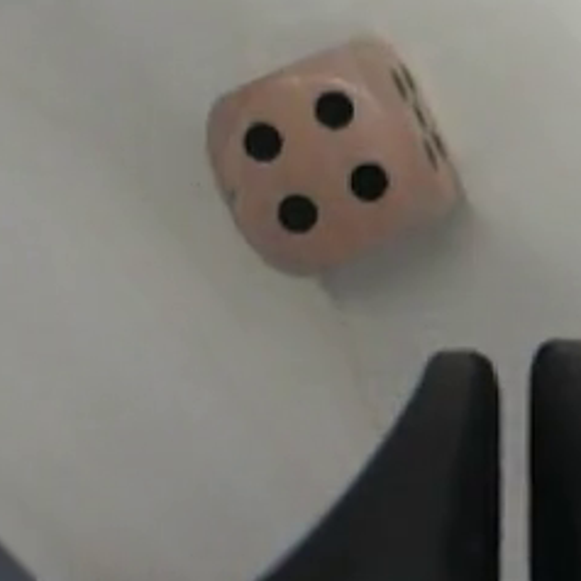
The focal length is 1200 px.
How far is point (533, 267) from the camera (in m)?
0.198
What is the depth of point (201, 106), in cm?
19.8
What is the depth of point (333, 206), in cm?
17.0
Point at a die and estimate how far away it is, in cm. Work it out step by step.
Pixel: (328, 155)
Opposite edges: (288, 67), (368, 249)
Size in pixels = √((368 − 288)² + (249 − 67)²) = 199 px
True size ≈ 2.8 cm
Distance from the camera = focal length × true size ÷ size in pixels = 1200 × 2.8 ÷ 199 = 16.9 cm
